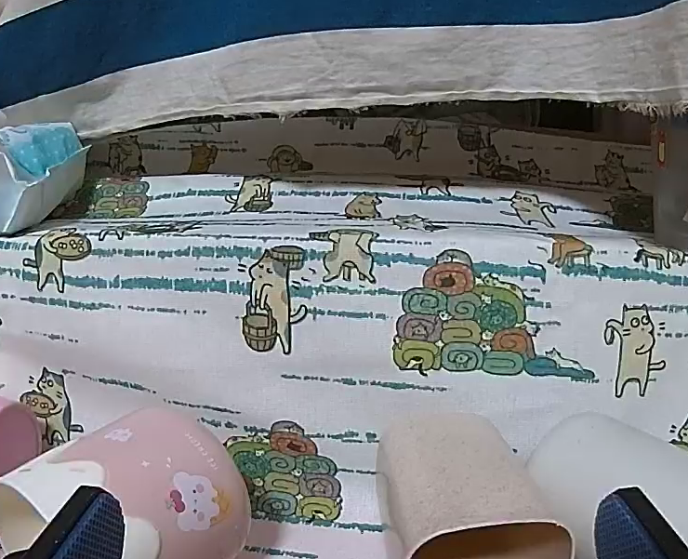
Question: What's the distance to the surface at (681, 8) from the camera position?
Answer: The depth is 22.0 centimetres.

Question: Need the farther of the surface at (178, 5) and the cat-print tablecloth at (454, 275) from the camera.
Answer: That would be the surface at (178, 5).

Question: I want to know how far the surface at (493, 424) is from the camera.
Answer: It's about 29.4 centimetres away.

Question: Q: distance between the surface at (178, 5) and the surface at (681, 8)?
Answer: approx 29.7 centimetres

